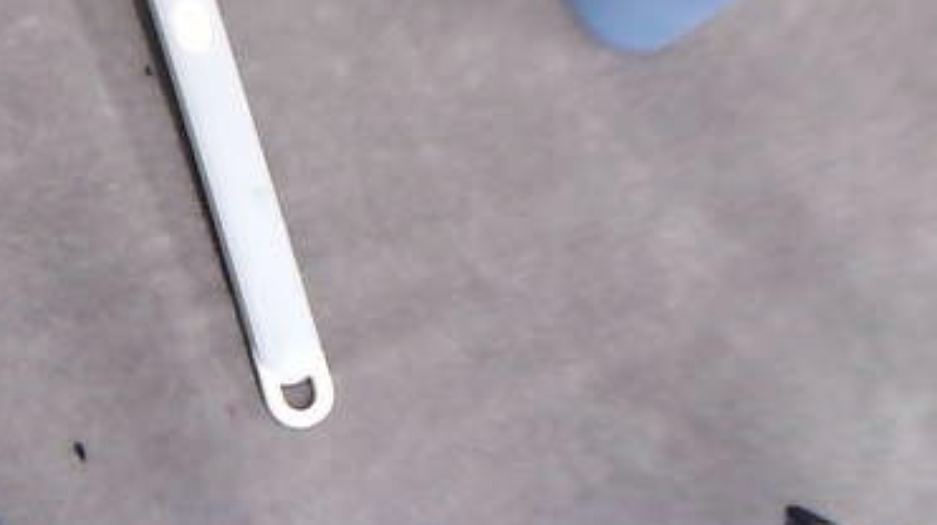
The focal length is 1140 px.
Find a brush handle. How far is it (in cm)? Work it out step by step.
Location: (223, 135)
Endpoints: (200, 170), (260, 153)
Size in pixels = sqrt((260 - 200)^2 + (170 - 153)^2) = 62 px
Physical size ≈ 1.9 cm
Distance = focal length * physical size / size in pixels = 1140 * 1.9 / 62 = 34.9 cm
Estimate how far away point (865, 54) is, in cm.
50.3
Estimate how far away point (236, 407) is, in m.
0.326
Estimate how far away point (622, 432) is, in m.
0.375
